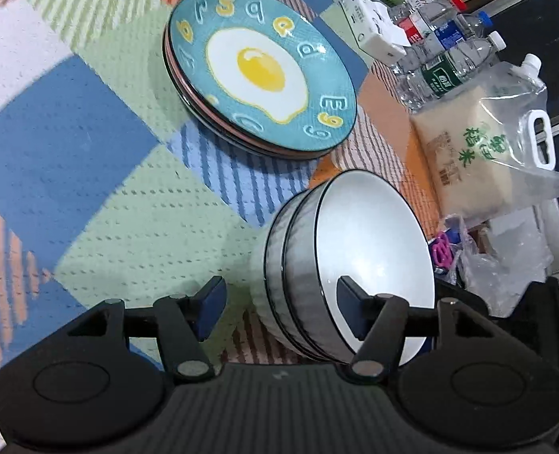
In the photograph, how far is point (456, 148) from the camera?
0.375 m

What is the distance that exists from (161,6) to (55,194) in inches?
8.66

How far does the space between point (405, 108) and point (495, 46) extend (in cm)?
21.0

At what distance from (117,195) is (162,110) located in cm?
8.0

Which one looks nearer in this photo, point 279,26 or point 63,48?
point 63,48

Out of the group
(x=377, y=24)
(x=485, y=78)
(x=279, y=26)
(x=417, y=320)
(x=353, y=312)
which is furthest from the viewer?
(x=377, y=24)

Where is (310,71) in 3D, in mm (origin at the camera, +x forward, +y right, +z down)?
(287, 33, -166)

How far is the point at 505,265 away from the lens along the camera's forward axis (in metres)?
0.649

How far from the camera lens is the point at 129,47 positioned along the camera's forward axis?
0.654 ft

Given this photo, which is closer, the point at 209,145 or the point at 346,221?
the point at 346,221

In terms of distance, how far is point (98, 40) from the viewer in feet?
0.597

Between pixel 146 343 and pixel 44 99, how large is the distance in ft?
0.623

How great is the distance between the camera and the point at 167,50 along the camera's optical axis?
0.171 meters

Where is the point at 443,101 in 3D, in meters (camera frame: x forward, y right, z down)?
(0.413, 0.277, -0.209)

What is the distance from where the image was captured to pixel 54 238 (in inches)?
5.79

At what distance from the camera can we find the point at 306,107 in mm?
273

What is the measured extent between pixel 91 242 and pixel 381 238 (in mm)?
196

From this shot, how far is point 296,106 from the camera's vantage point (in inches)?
10.42

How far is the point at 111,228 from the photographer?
0.172 metres

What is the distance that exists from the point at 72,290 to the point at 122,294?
0.113 ft

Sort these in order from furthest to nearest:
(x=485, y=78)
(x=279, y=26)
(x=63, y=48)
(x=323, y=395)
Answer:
(x=485, y=78) > (x=279, y=26) > (x=63, y=48) > (x=323, y=395)

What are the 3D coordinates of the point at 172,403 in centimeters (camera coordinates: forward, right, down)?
(4.8, -2.1, 3.5)

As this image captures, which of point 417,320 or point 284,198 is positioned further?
point 284,198
